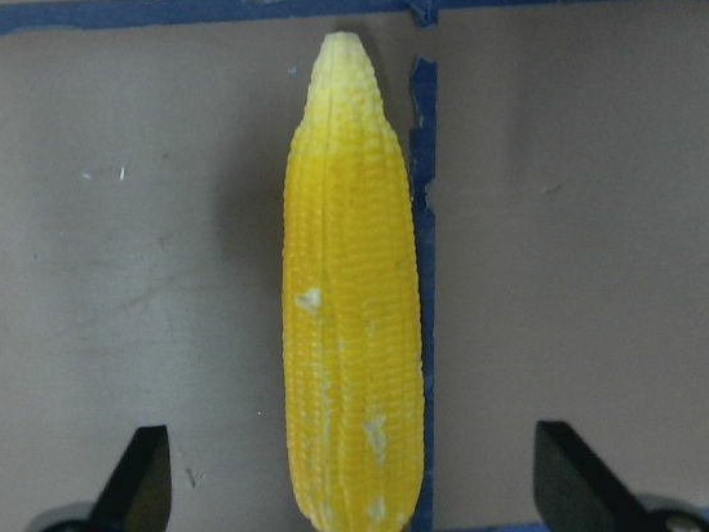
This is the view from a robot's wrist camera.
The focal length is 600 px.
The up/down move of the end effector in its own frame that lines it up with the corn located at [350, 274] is 4cm up.
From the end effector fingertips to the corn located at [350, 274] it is 5cm.
